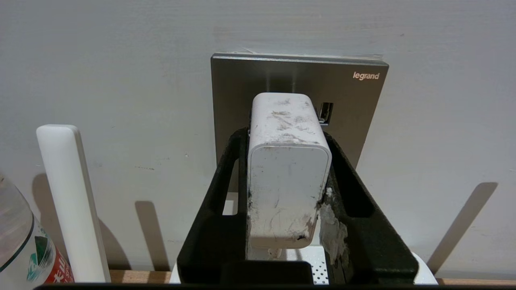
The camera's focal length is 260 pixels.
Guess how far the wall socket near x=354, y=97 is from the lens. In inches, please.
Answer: I'd say 5 in.
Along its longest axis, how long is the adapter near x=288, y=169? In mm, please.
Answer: I'd guess 72 mm.
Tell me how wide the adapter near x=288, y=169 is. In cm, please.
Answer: Just about 3 cm.
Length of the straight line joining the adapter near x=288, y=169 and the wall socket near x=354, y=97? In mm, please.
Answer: Somewhere around 64 mm.
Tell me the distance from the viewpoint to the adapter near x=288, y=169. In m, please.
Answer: I'd estimate 0.10 m.
